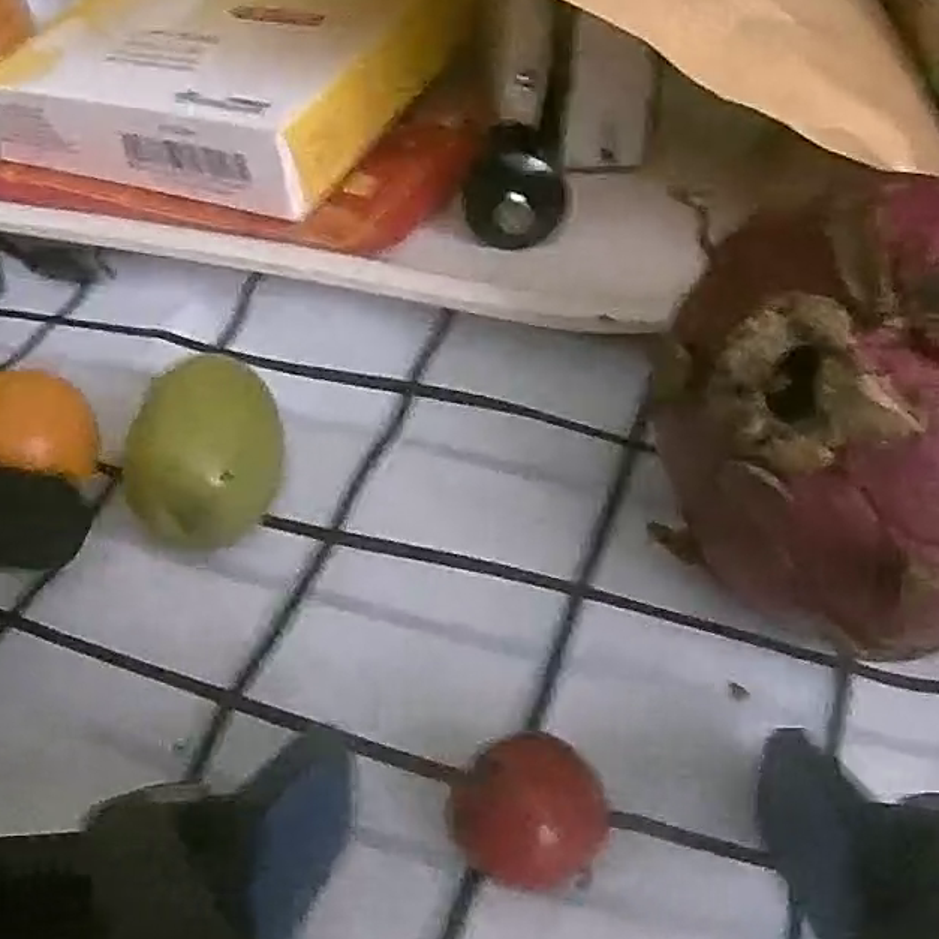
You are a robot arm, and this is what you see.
Prompt: Out of the big dark-red scaly fruit seen at (887, 427) and the small red fruit seen at (530, 809), which is the smaller object in actual size?
Response: small red fruit

Prompt: Centring the big dark-red scaly fruit seen at (887, 427) horizontally in the frame: does it need to travel right or left?
Response: left

Prompt: In the wrist camera image, does the orange fruit seen at (18, 420) need to be moved right or left to be at the big dark-red scaly fruit seen at (887, 427)?
Response: right

Prompt: For moving the orange fruit seen at (18, 420) to the small red fruit seen at (530, 809), state the direction in the image: up or down.
Response: down

Prompt: If the big dark-red scaly fruit seen at (887, 427) were slid to the small red fruit seen at (530, 809), which way would it move in the image, down or up?
Response: down

Prompt: The small red fruit seen at (530, 809): which way does the orange fruit seen at (18, 420) have to move to get there, right or left?
Response: right

